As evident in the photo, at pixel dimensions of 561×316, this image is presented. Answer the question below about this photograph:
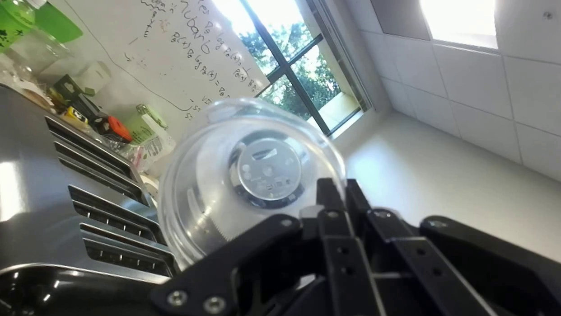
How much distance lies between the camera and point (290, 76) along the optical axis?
421.6 cm

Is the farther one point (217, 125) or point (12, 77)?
point (12, 77)

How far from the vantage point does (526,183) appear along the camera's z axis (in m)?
3.08

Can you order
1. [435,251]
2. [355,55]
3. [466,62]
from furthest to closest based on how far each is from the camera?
[355,55] → [466,62] → [435,251]

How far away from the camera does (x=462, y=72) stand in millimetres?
2857

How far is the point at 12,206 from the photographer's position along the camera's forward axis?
0.24m

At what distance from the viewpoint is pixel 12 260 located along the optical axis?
0.682 feet

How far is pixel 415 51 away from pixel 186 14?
2.67m

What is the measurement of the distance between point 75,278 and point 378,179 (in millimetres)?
3989

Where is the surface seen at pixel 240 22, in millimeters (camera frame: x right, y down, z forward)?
(-439, -1501, 3698)

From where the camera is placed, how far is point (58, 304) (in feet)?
0.73

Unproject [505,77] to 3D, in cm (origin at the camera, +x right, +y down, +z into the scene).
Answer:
(171.2, -61.6, 253.3)

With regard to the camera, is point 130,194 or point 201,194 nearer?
point 201,194

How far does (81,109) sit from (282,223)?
3.177ft

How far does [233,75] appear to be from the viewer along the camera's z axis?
1.31 m

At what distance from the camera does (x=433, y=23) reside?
105.74 inches

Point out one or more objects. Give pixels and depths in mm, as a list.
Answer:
- tipped bowl (267, 172): 190 mm

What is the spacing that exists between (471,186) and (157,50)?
329.2 centimetres
